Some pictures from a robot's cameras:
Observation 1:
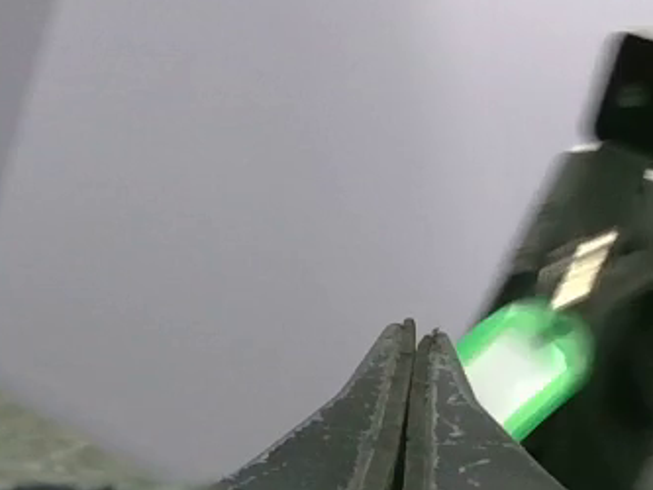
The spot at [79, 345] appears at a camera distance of 984 millimeters.
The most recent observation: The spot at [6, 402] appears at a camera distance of 965 millimeters.
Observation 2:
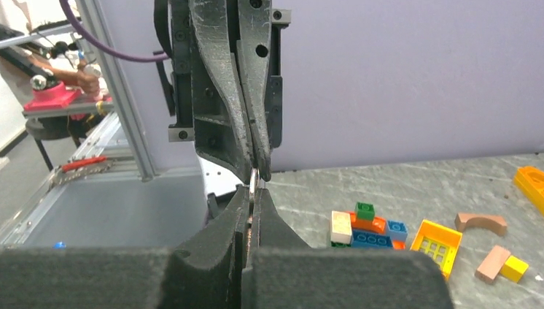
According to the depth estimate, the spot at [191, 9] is 179 millimeters from the camera.
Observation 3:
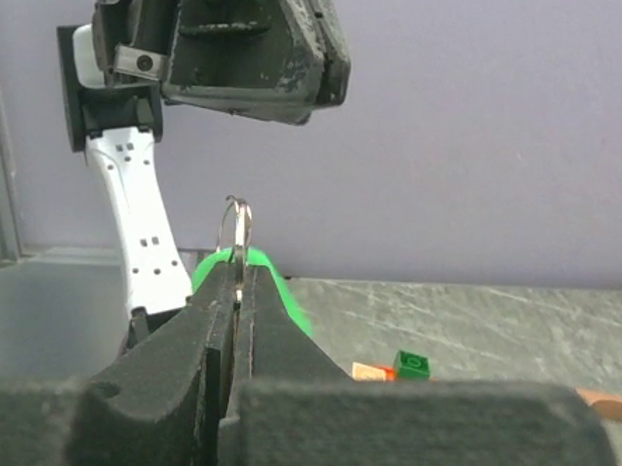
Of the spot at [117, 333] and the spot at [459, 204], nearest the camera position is the spot at [117, 333].
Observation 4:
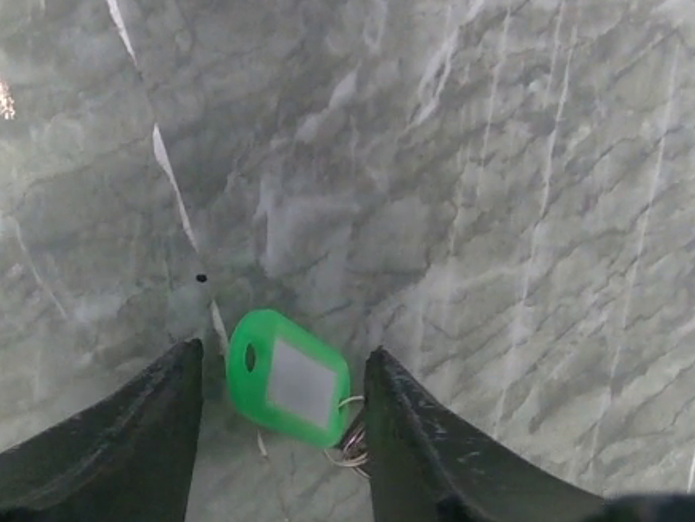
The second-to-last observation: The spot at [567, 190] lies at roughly 815 millimeters from the camera.
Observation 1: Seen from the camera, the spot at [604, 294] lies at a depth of 165 millimeters.
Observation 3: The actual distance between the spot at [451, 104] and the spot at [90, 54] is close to 421 millimeters.
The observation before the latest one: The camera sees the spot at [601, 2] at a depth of 684 millimeters.
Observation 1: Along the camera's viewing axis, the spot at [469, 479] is 81 millimeters out.
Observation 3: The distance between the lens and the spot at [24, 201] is 756 millimeters.
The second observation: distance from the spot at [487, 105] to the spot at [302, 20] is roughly 483 millimeters
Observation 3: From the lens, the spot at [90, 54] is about 527 millimeters away.
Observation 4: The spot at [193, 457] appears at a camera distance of 155 millimeters.
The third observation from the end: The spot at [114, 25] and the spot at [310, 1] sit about 386 millimeters from each other.
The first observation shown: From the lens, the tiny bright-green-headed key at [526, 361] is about 150 millimeters away.
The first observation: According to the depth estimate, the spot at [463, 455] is 88 millimeters from the camera.
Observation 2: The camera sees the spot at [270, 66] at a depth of 217 millimeters.
